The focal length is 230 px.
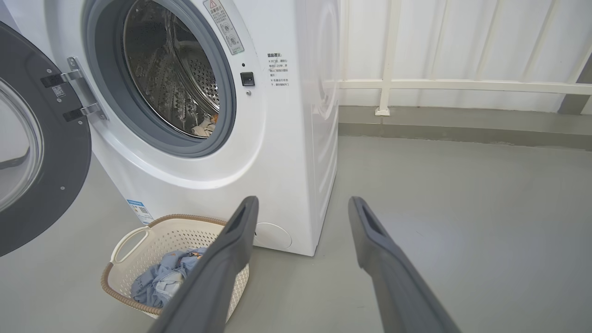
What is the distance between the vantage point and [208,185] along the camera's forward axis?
1.742 ft

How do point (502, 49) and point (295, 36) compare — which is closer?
point (295, 36)

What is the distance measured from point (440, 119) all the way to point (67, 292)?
1487 mm

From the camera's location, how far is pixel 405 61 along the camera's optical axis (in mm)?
1061

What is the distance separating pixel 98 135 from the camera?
0.535 metres

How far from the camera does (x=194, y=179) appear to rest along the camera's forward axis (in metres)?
0.550

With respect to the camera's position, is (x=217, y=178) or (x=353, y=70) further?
(x=353, y=70)

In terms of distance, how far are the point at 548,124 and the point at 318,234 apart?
115.6 centimetres

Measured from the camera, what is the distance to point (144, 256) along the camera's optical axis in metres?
0.548

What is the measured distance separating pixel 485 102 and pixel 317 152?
1.130 m

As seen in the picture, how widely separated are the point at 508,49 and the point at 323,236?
41.86 inches

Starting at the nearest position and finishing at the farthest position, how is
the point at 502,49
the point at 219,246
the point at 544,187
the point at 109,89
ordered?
1. the point at 219,246
2. the point at 109,89
3. the point at 544,187
4. the point at 502,49

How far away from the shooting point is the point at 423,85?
1034 mm

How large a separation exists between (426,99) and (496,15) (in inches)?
17.33

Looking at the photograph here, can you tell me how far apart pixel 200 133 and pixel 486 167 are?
3.303ft

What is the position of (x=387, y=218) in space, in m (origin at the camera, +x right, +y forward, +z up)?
(0.276, 0.687, -0.162)

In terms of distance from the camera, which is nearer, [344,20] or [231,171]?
[231,171]

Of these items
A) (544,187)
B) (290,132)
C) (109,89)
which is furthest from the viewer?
(544,187)

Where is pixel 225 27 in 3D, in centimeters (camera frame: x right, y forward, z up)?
(-10.3, 33.5, 20.1)

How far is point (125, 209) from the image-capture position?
2.733 ft

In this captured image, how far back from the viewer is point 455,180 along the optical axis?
80.2 cm

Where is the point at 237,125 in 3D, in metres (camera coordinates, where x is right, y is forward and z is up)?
(-0.107, 0.429, 0.072)

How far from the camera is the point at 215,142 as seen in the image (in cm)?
46.5
